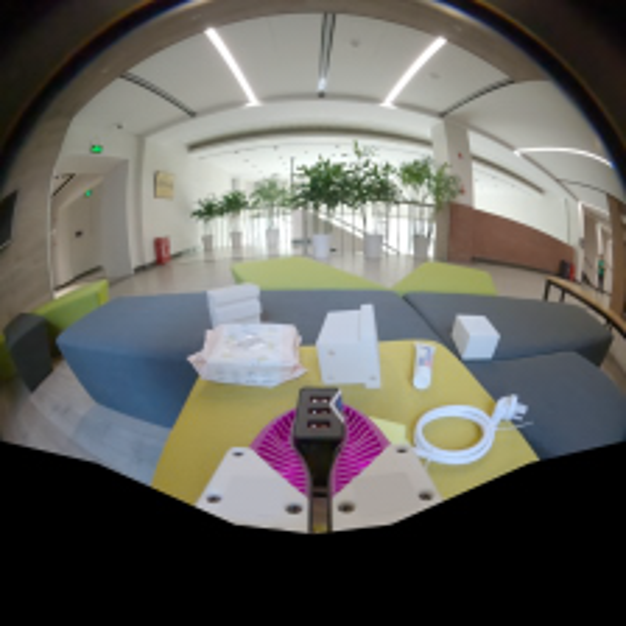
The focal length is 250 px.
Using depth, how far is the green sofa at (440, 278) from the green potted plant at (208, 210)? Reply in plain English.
The estimated distance from the green potted plant at (208, 210) to the green sofa at (440, 278) is 567.6cm.

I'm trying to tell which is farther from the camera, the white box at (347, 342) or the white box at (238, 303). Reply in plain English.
Of the white box at (347, 342) and the white box at (238, 303), the more remote from the camera is the white box at (238, 303).

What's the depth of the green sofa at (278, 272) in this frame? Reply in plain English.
The green sofa at (278, 272) has a depth from the camera of 119.1cm.

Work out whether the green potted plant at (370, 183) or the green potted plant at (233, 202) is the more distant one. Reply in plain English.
Comparing how far the green potted plant at (370, 183) and the green potted plant at (233, 202) are from the camera, the farther is the green potted plant at (233, 202).

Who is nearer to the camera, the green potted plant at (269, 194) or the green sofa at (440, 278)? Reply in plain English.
Depth-wise, of the green potted plant at (269, 194) and the green sofa at (440, 278), the nearer is the green sofa.

